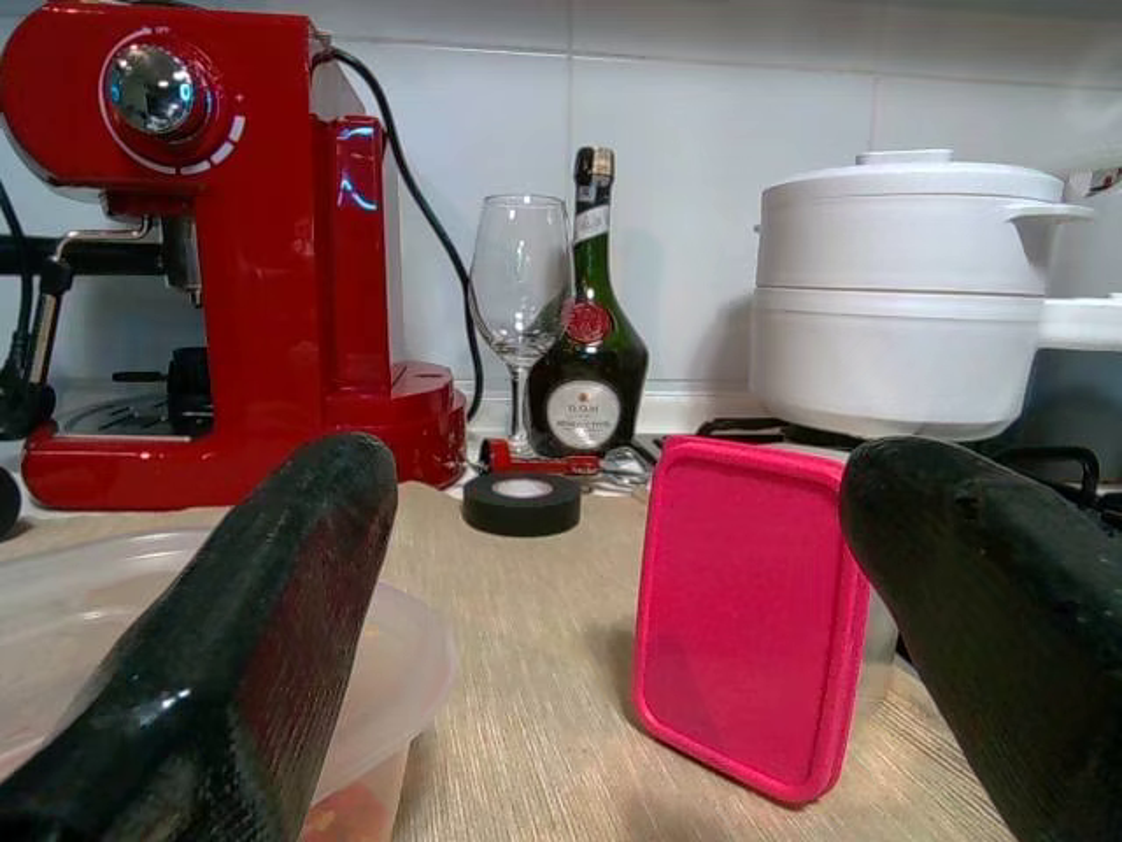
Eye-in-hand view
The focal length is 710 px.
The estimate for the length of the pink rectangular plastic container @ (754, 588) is 3.6 in.
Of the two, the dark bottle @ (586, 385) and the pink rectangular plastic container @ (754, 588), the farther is the dark bottle.
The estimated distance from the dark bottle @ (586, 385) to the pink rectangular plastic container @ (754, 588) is 14.3 in.
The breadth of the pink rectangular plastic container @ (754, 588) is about 2.5 in.
